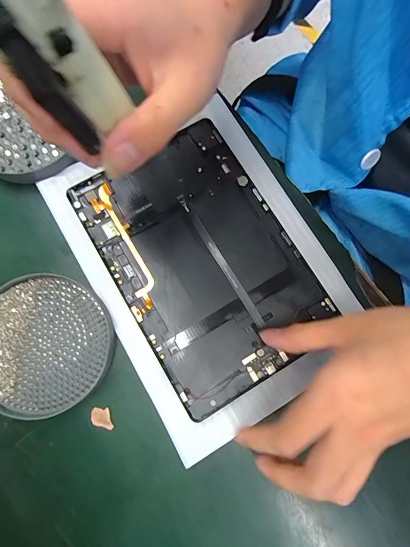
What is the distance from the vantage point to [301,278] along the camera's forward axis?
302 millimetres

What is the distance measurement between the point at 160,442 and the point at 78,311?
0.13m

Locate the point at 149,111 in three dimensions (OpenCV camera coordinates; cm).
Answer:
(-2.9, -8.3, 17.2)

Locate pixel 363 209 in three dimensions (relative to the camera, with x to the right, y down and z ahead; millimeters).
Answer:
(148, -60, 312)

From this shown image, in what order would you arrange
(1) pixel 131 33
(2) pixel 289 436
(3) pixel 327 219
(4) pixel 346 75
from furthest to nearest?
(3) pixel 327 219
(4) pixel 346 75
(2) pixel 289 436
(1) pixel 131 33

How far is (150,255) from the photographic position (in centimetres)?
30.7

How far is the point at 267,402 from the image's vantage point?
0.28 metres

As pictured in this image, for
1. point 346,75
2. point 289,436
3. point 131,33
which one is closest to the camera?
point 131,33

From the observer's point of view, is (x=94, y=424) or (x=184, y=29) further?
(x=94, y=424)

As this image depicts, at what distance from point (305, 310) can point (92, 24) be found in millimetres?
247

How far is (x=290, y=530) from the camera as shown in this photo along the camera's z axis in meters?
0.27

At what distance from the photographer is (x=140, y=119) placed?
170 millimetres

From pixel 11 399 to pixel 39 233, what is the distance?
145mm

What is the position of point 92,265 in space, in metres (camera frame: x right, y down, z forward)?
(-0.100, -0.007, 0.301)

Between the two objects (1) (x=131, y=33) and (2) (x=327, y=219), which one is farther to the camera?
(2) (x=327, y=219)

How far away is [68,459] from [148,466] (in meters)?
0.07

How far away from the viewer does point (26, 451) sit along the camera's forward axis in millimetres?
271

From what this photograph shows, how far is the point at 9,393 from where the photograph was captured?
274 mm

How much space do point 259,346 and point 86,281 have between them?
0.529 ft

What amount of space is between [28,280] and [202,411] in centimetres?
18.5

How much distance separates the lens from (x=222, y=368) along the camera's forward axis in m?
0.29

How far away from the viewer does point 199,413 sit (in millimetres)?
277

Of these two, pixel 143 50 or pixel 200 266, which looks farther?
pixel 200 266
